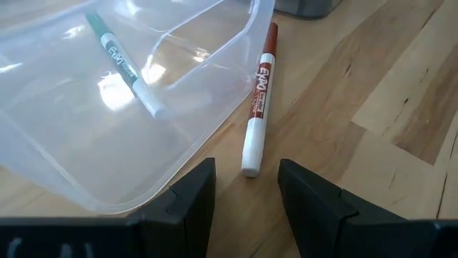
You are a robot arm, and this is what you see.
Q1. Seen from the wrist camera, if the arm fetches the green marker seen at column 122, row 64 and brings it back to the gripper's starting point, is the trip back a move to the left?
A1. No

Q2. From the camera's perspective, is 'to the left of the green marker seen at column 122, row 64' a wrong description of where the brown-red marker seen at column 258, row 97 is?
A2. Yes

